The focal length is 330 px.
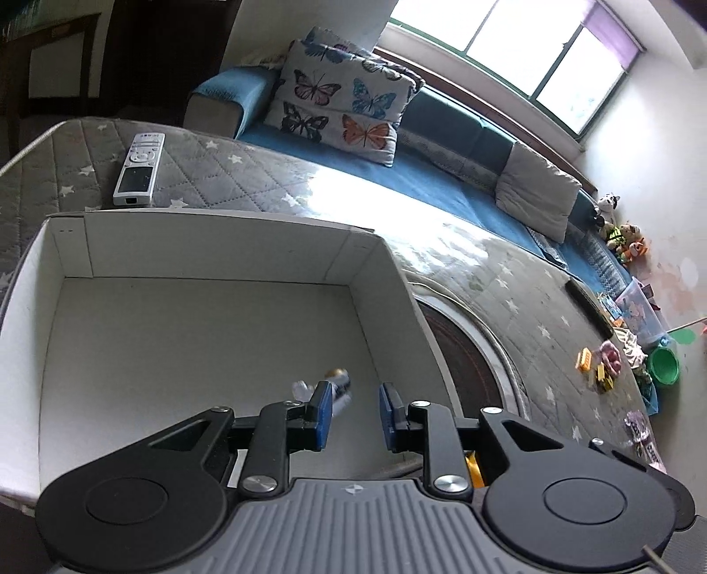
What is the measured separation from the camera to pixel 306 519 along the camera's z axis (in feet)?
0.16

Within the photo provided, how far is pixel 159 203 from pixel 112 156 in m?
0.14

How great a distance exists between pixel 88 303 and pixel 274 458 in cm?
21.8

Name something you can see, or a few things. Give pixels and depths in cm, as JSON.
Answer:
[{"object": "white remote", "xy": [139, 170], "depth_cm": 27.9}, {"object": "white cardboard box", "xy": [212, 247], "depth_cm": 22.3}]

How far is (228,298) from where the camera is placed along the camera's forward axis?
0.24 metres

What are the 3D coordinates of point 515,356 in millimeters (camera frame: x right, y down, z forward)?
(191, 55, 362)

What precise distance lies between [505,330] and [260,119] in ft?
4.09

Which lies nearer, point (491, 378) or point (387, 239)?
point (491, 378)

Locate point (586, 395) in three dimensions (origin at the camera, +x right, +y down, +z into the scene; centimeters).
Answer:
(33.4, 12.3, 38.0)

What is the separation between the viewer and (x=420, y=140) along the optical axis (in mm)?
1524

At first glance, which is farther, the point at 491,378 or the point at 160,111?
the point at 160,111

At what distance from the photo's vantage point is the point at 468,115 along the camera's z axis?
1447 mm

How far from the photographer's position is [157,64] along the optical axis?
1.23 meters

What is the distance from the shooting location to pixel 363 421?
0.758ft

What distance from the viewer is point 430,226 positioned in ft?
1.52

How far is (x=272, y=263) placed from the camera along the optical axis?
0.26m

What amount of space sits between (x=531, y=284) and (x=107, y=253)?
567 millimetres

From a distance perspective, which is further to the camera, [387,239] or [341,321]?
[387,239]
